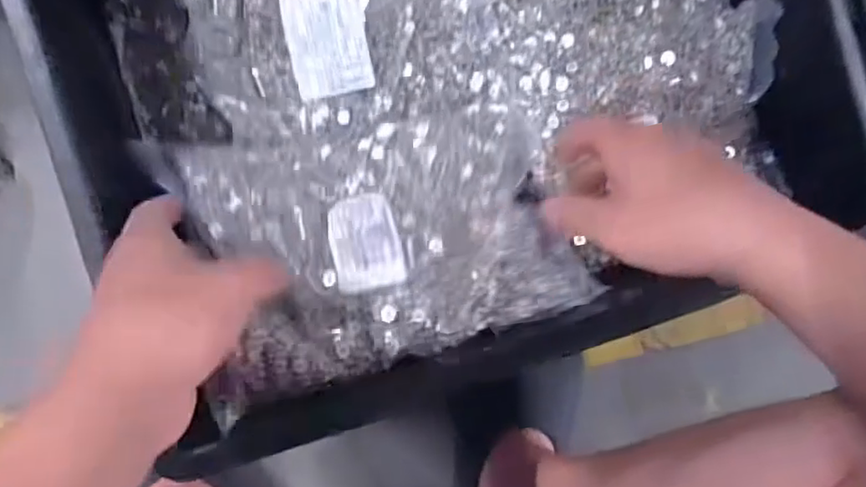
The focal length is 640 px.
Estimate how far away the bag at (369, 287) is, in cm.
40.0
